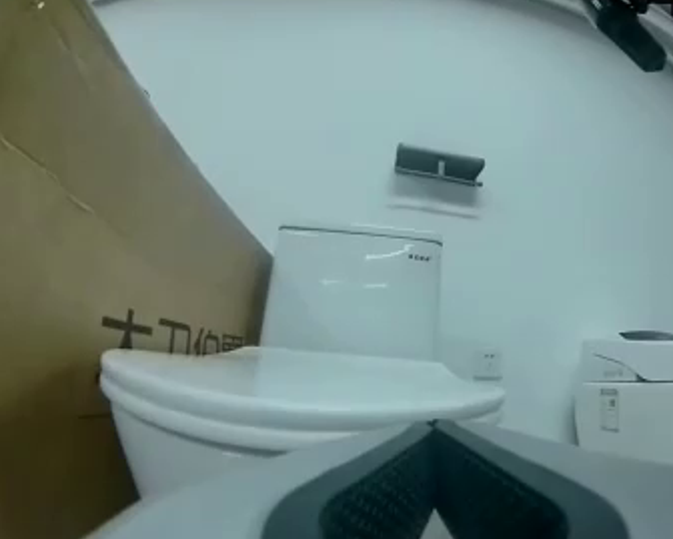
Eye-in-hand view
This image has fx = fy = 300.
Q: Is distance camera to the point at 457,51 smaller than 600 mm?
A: No.
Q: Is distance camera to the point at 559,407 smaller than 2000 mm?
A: Yes.
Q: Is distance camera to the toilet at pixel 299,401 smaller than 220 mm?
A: Yes.
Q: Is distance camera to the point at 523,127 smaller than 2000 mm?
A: Yes.
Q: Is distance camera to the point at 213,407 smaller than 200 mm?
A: Yes.
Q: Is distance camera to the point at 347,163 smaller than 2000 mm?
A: Yes.
